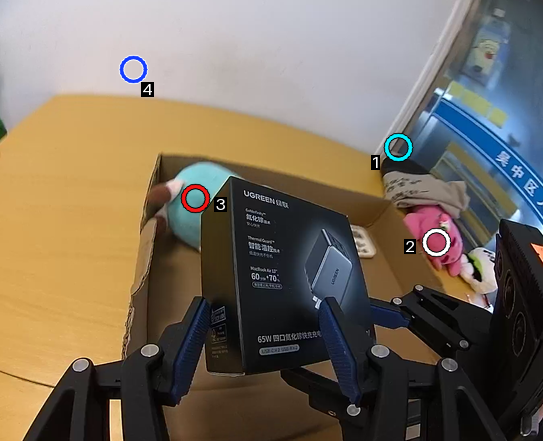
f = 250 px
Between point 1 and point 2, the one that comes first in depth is point 2.
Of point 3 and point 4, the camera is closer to point 3.
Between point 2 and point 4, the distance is 991 millimetres.
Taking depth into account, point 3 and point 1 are 1097 millimetres apart.
